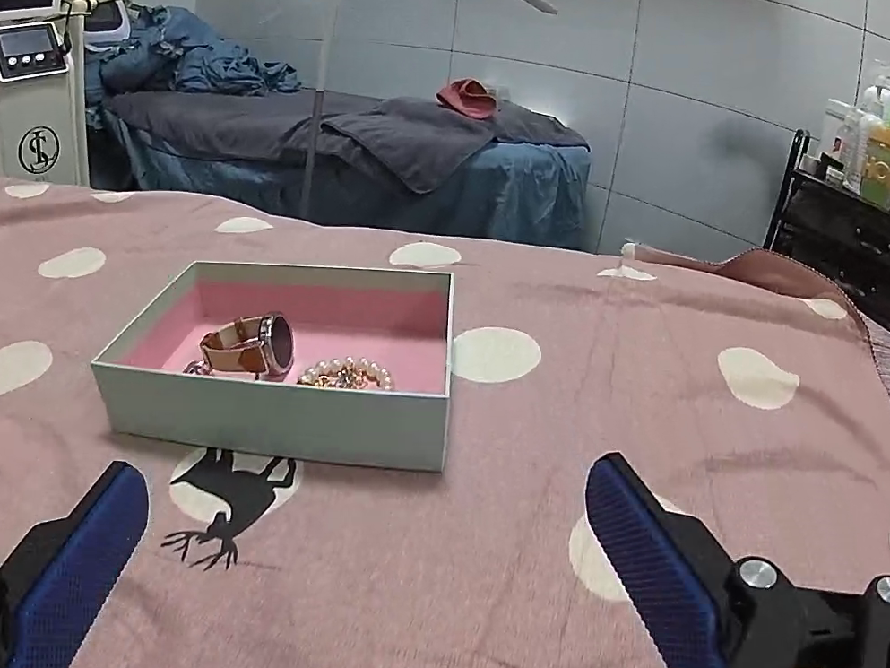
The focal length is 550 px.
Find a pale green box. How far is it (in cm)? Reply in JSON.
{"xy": [280, 414], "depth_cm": 26.9}
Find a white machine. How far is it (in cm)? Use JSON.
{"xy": [25, 96], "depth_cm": 121.0}
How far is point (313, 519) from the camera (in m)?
0.242
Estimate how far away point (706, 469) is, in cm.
24.7
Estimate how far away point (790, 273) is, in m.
0.437
